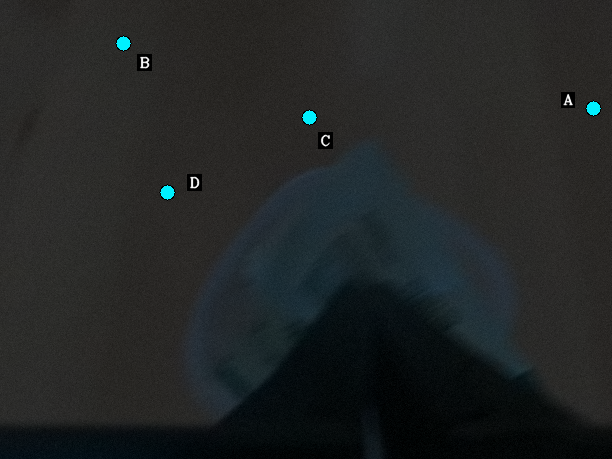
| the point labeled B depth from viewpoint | 27.6 cm |
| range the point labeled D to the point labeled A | 20.3 cm |
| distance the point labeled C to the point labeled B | 9.9 cm |
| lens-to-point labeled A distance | 27.1 cm |
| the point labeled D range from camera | 24.2 cm |
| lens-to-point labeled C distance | 26.1 cm |
